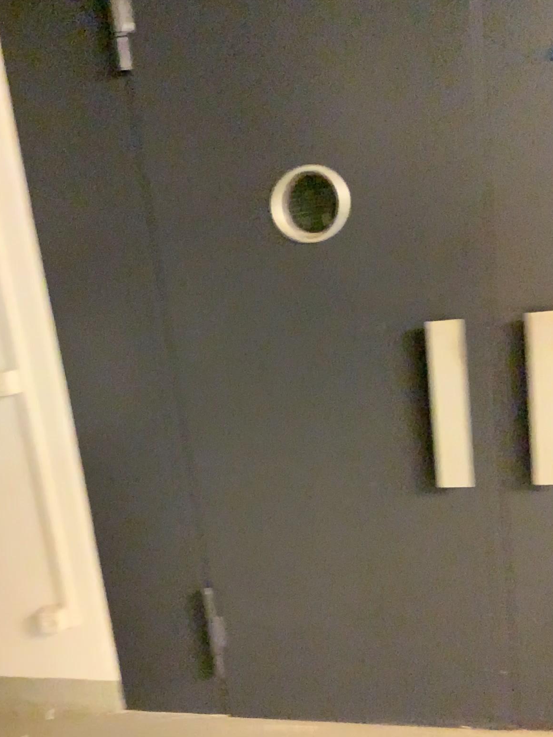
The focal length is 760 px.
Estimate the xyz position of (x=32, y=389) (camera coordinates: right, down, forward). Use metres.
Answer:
(-0.73, 0.06, 2.28)

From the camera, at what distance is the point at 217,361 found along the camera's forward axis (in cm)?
213

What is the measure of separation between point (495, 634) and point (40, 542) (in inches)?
55.8

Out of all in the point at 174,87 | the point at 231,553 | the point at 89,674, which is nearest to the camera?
the point at 174,87

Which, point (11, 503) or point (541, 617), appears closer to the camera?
point (541, 617)

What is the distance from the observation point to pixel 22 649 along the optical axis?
2.53 metres

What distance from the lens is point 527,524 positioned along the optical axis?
79.7 inches

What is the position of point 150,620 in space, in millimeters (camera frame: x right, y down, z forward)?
(-401, 801, 2379)

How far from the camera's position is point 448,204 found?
74.4 inches

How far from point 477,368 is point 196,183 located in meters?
0.89

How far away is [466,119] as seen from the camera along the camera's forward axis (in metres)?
1.83

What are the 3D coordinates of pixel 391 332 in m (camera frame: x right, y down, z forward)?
(0.30, -0.09, 1.99)

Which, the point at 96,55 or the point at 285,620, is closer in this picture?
the point at 96,55

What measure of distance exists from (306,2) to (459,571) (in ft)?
5.05

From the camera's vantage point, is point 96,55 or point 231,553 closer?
point 96,55

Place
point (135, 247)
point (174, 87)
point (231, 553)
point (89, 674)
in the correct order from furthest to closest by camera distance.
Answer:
point (89, 674) > point (231, 553) > point (135, 247) > point (174, 87)

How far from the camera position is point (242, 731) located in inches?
89.7

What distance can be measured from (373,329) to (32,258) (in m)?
1.00

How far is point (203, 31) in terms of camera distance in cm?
193

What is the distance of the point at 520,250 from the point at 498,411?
1.35 feet

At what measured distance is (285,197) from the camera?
6.51 feet

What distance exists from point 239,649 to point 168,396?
825mm

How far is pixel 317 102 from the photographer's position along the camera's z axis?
191cm
